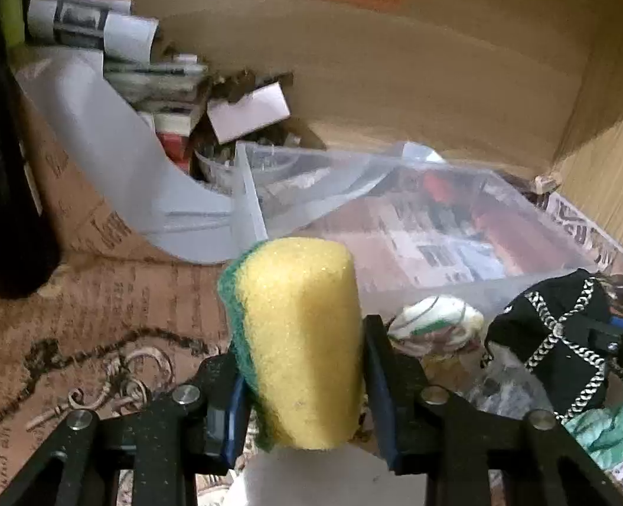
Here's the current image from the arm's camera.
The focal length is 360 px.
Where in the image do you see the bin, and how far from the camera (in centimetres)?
(536, 220), 27.9 cm

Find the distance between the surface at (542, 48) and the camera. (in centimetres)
Looks like 35.6 cm.

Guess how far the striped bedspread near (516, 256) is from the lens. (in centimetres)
I don't see the striped bedspread anywhere in the frame.

